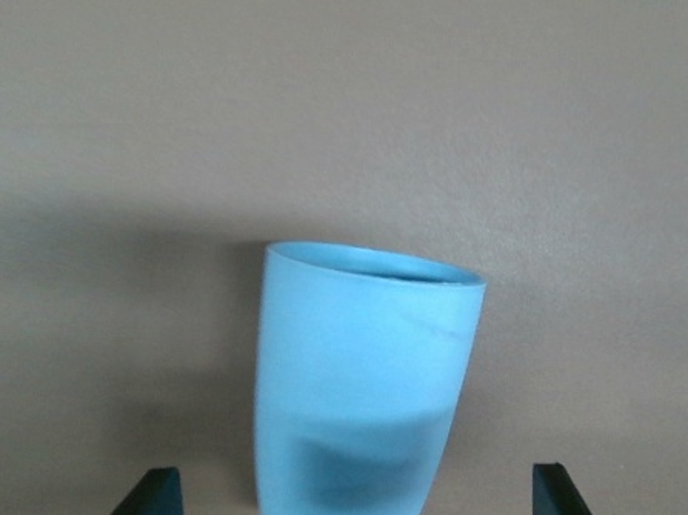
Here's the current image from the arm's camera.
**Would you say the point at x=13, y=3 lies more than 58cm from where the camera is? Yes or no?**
No.

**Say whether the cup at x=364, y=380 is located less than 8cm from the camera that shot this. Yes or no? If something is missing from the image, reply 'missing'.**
No.

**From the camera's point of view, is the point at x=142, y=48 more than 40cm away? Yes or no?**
No.

